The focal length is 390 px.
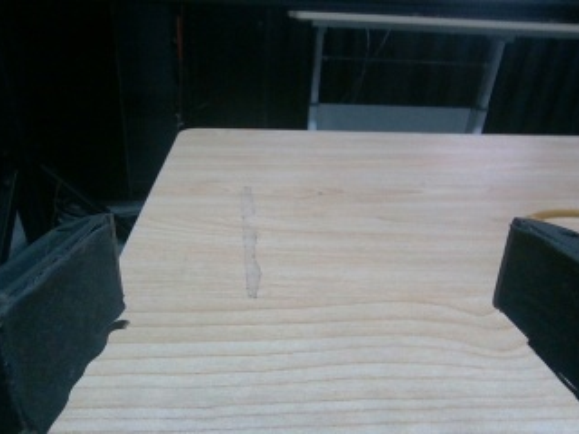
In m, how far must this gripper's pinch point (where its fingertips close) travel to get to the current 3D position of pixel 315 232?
0.17

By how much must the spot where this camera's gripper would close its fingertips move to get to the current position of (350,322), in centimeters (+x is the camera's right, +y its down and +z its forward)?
(2.6, 4.6, 8.8)

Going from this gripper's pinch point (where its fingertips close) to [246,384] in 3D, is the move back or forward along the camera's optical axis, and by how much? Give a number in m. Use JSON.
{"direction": "forward", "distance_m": 0.051}

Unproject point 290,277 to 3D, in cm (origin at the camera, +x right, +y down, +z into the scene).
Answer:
(0.0, 3.6, 23.3)

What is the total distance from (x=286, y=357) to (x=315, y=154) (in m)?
0.29

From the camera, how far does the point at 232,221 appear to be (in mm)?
291

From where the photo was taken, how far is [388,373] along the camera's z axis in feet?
0.57

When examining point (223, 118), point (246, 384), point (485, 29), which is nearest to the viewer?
point (246, 384)

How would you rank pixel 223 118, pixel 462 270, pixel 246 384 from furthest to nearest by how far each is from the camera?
pixel 223 118
pixel 462 270
pixel 246 384

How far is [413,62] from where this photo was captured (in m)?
1.84

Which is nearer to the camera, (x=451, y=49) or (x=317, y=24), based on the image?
(x=317, y=24)

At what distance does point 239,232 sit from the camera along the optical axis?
277 mm

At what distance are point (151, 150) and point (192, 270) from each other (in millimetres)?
1344

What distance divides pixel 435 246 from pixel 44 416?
0.835 ft

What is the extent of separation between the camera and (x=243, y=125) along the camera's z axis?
174.0 cm

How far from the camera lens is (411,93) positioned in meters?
1.92

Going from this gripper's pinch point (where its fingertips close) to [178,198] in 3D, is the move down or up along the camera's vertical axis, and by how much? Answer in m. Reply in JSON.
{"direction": "up", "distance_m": 0.023}

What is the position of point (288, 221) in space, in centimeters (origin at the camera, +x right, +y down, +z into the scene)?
(-0.1, 0.3, 29.6)

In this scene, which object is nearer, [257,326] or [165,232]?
[257,326]

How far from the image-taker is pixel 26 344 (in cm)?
5.8

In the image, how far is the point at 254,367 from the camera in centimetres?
17.2

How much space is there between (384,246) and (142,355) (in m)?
0.17

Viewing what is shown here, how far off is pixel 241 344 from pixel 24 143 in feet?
4.00

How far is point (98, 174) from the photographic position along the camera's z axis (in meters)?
1.40

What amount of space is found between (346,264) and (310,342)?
0.235 feet

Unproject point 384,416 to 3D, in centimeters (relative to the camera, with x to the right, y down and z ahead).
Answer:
(3.7, 7.9, 15.5)

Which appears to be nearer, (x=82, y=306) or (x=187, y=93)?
(x=82, y=306)
